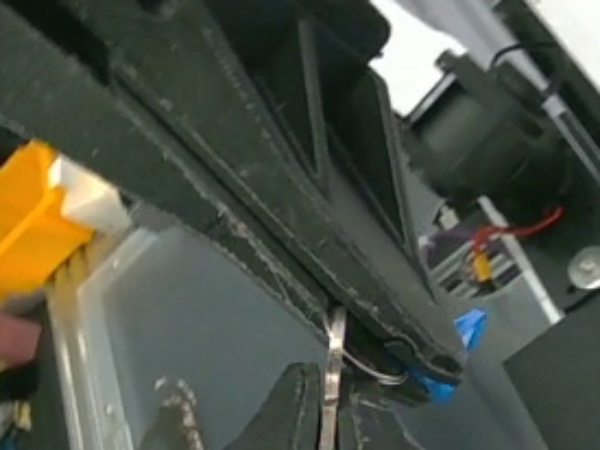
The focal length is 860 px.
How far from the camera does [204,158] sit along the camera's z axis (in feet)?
0.491

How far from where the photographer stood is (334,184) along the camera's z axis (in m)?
0.164

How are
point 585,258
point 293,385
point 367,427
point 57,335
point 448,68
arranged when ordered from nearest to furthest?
1. point 367,427
2. point 293,385
3. point 448,68
4. point 585,258
5. point 57,335

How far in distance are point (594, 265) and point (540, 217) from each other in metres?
0.054

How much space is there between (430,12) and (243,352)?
34.0 cm

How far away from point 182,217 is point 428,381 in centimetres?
5.2

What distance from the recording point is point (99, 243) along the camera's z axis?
99.0cm

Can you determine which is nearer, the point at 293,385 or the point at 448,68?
the point at 293,385

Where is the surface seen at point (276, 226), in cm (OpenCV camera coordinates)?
(-0.4, 0.0, 14.7)

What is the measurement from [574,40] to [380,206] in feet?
1.714

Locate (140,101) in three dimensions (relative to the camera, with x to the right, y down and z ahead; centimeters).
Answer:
(-2.7, -2.1, 15.3)

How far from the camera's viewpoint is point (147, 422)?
82.0cm

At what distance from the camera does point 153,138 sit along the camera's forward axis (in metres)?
0.151

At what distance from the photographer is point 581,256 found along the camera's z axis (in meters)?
0.564

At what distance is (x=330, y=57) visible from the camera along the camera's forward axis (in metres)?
0.191

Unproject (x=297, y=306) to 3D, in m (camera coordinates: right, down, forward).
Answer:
(0.000, 0.014, 0.148)

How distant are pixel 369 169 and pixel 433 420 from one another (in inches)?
17.97

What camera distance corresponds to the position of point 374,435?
0.107 m

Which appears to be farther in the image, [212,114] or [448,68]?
[448,68]

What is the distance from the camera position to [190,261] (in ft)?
2.824

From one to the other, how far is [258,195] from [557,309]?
461 mm

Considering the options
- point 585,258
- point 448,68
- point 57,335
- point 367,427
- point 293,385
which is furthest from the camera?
point 57,335

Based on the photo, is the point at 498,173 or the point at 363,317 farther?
the point at 498,173
